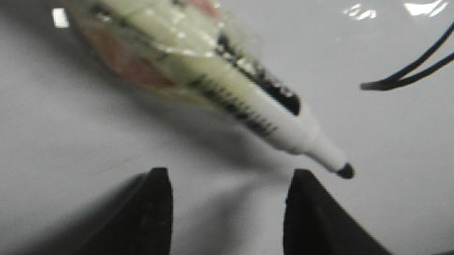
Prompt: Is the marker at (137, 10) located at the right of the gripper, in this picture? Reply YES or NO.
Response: NO

